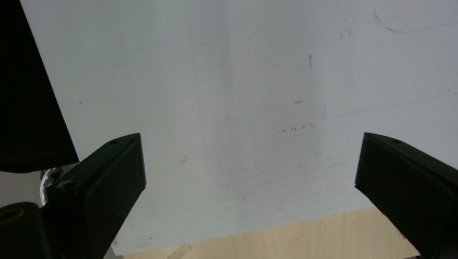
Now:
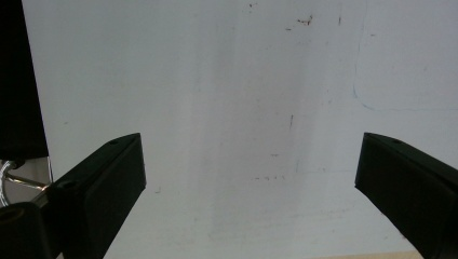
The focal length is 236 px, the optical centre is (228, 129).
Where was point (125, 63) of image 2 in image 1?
[126, 28]
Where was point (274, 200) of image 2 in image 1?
[306, 151]
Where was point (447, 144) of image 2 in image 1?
out of view
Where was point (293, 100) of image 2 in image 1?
[308, 38]
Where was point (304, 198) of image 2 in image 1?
[337, 145]
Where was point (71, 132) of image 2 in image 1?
[88, 111]
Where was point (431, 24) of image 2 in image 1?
out of view
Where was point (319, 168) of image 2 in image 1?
[349, 110]
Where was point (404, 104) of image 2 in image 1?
[437, 18]
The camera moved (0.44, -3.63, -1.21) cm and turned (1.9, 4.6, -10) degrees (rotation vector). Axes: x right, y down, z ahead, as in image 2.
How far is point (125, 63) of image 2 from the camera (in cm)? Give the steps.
Same point in image 1: (126, 28)
Lens distortion: small
Corrected for the turn = (126, 28) rotated by (-1.9, -4.6, 10) degrees = (124, 16)
Shift in y = 16 - 63 = -47 px
Pixels from centre = 16 - 129 = -113 px
Depth = (focal length * move down - pixels from centre * move ahead) / shift = (236 * (-3.63) - (-113) * (-1.21)) / (-47) = (-856.68 - 136.73) / (-47) = -993.41 / (-47) = 21.1 cm
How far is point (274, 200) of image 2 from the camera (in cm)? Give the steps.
Same point in image 1: (306, 151)
Lens distortion: small
Corrected for the turn = (306, 151) rotated by (-1.9, -4.6, 10) degrees = (280, 170)
Shift in y = 170 - 200 = -30 px
Pixels from centre = 170 - 129 = 41 px
Depth = (focal length * move down - pixels from centre * move ahead) / shift = (236 * (-3.63) - 41 * (-1.21)) / (-30) = (-856.68 - (-49.61)) / (-30) = -807.07 / (-30) = 26.9 cm
